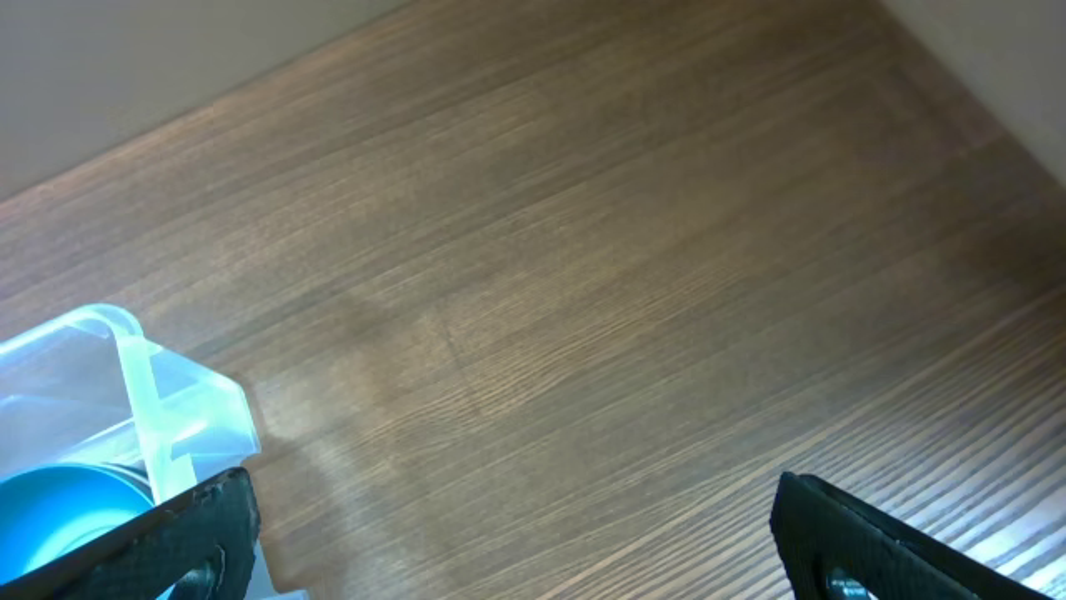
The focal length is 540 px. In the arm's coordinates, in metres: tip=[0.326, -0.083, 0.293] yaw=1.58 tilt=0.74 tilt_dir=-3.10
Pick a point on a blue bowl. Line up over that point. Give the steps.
Blue bowl: at (69, 502)
Spot straight below the gripper: (543, 477)
Offset right in the image ~ -0.309 m
Offset up in the image ~ -0.018 m
Image right, in the arm's axes = (cos(yaw), sin(yaw)) = (cos(1.58), sin(1.58)) = (-0.009, 1.000)
Image up, in the arm's axes = (-sin(yaw), cos(yaw)) = (-1.000, -0.009)
Move = offset right * image right + offset up * image up = -0.309 * (-0.009, 1.000) + (-0.018) * (-1.000, -0.009) = (0.021, -0.309) m
Target = tip + move = (0.326, -0.083) + (0.021, -0.309) = (0.347, -0.392) m
Distance to move = sqrt(0.021**2 + (-0.309)**2) = 0.310 m
Lined up already (within 0.02 m)? 0.310 >= 0.02, so no
